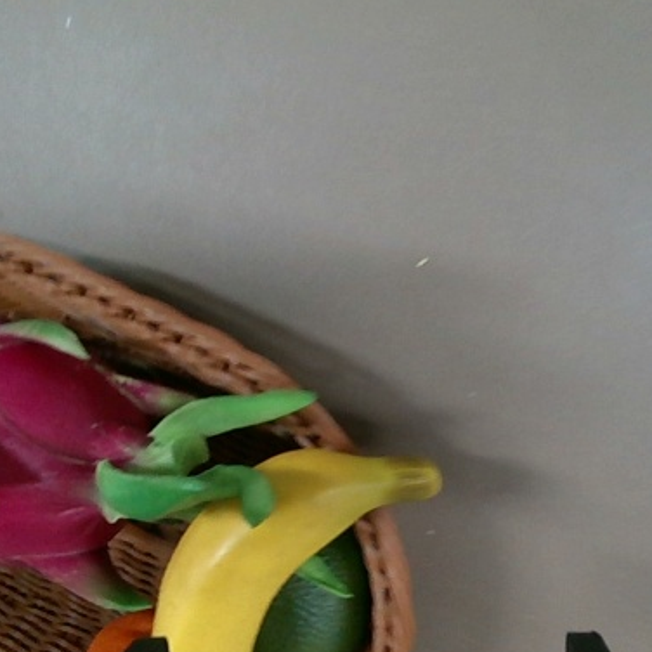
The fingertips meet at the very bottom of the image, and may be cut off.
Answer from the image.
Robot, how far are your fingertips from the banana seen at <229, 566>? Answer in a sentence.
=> The distance separating the banana seen at <229, 566> from the fingertips is 91mm.
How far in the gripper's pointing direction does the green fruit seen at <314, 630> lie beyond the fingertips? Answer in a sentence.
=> The approach-axis offset between the TCP and the green fruit seen at <314, 630> is 110mm.
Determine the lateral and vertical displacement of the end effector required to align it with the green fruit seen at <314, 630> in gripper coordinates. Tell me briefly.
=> The gripper should go 29mm left and 48mm down.
